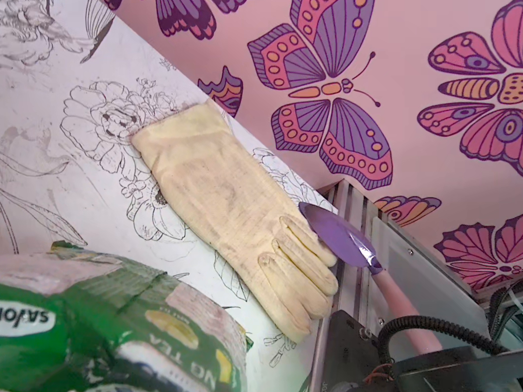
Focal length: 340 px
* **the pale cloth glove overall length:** 24.3 cm
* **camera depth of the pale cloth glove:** 35.0 cm
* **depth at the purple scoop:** 39.3 cm
